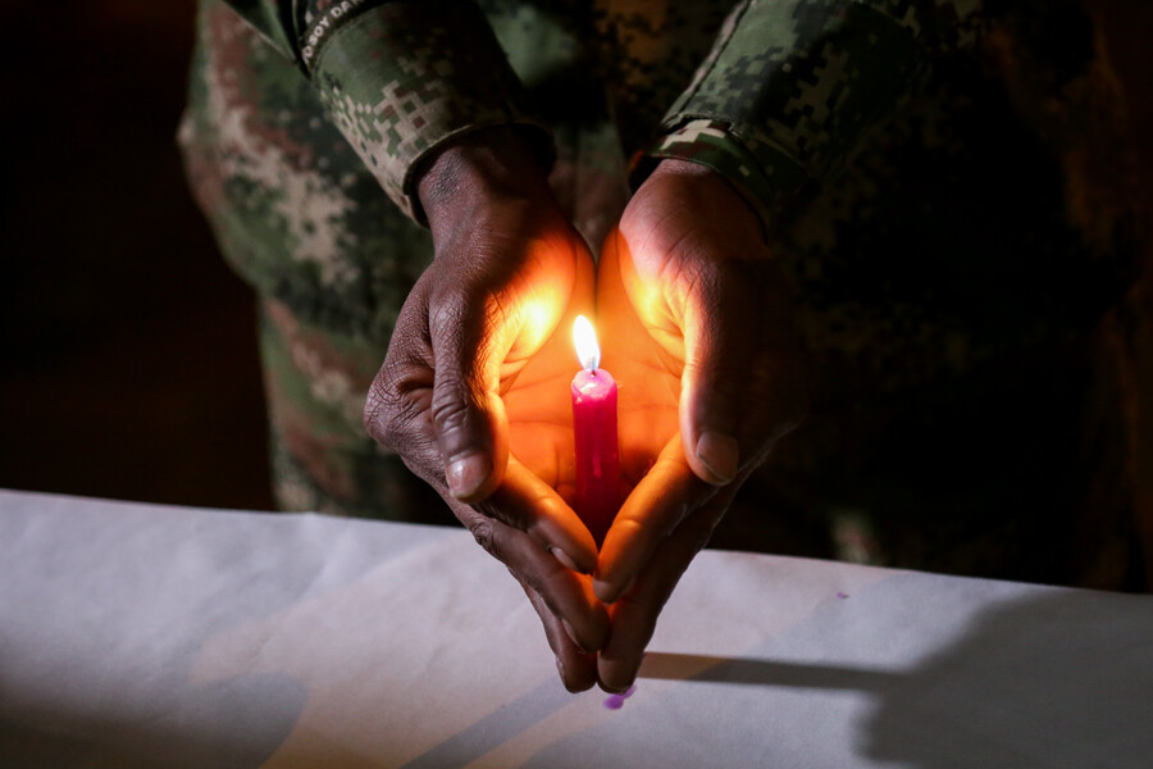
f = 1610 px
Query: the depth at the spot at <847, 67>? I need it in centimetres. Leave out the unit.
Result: 69.6
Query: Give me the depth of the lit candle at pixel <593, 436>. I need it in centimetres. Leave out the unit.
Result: 59.6
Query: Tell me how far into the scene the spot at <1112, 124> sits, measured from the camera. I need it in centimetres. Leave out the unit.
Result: 81.3
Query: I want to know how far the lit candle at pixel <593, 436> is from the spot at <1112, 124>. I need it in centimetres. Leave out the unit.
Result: 37.4
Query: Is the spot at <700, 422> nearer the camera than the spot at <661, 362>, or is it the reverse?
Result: spot at <700, 422>
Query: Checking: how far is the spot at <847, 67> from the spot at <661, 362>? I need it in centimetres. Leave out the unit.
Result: 15.1
